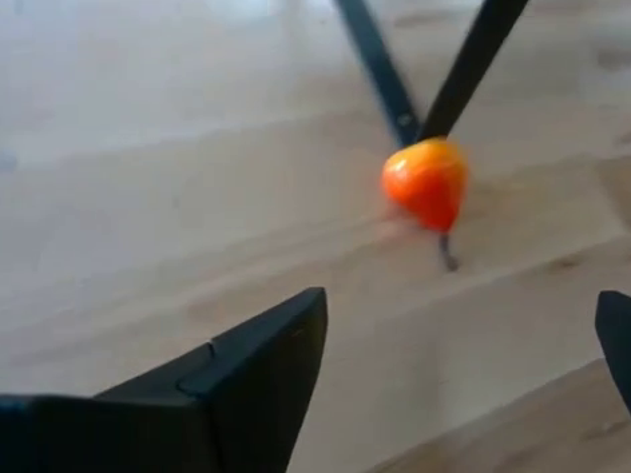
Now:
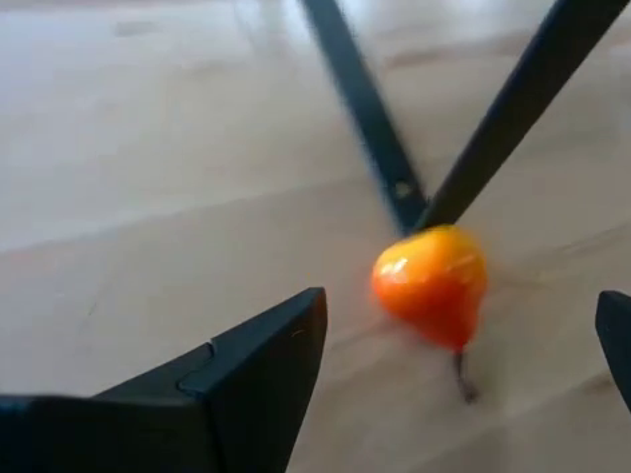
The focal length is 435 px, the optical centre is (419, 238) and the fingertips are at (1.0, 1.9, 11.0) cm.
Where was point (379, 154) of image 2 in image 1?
[385, 91]
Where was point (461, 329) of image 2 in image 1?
[448, 213]
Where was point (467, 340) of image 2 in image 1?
[451, 225]
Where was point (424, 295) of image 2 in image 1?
[419, 187]
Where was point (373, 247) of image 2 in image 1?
[382, 158]
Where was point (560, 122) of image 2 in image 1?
[533, 74]
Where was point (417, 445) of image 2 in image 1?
[412, 296]
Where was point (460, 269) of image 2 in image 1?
[445, 168]
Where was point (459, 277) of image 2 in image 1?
[444, 174]
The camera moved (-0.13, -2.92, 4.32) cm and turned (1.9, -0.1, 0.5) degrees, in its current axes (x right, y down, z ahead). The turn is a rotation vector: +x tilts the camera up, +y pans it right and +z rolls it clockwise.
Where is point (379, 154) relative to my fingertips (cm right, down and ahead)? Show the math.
Match in image 1: (385, 91)
Lens distortion: small
With the camera's turn undone = (385, 91) rotated by (-1.9, 0.1, -0.5) degrees = (385, 107)
Disparity in y = 107 - 154 = -47 px
Pixels from centre = 107 - 238 = -131 px
Depth = (focal length × move down - pixels from centre × move ahead) / disparity = (435 × (-2.92) - (-131) × 4.32) / (-47) = (-1270.2 - (-565.92)) / (-47) = -704.28 / (-47) = 15.0 cm
Right of the camera = (x - centre x) × depth / focal length = (379 - 419) × 15.0 / 435 = -1.4 cm
Down from the camera = (y - centre y) × depth / focal length = (154 - 238) × 15.0 / 435 = -2.9 cm
From the fingertips = (right, down, depth) - fingertips = (-1.4, -2.9, 15.0) - (1.0, 1.9, 11.0) = (-2.4, -4.8, 4.0) cm
If I closed now, would that point be between the fingertips? no
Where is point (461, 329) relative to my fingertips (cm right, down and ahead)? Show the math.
Match in image 1: (448, 213)
Lens distortion: small
With the camera's turn undone = (448, 213) rotated by (-1.9, 0.1, -0.5) degrees = (449, 227)
Disparity in y = 227 - 329 = -102 px
Pixels from centre = 227 - 238 = -11 px
Depth = (focal length × move down - pixels from centre × move ahead) / disparity = (435 × (-2.92) - (-11) × 4.32) / (-102) = (-1270.2 - (-47.52)) / (-102) = -1222.68 / (-102) = 12.0 cm
Right of the camera = (x - centre x) × depth / focal length = (461 - 419) × 12.0 / 435 = 1.2 cm
Down from the camera = (y - centre y) × depth / focal length = (329 - 238) × 12.0 / 435 = 2.5 cm
From the fingertips = (right, down, depth) - fingertips = (1.2, 2.5, 12.0) - (1.0, 1.9, 11.0) = (0.2, 0.6, 1.0) cm
If I closed now, would that point be between the fingertips? maybe
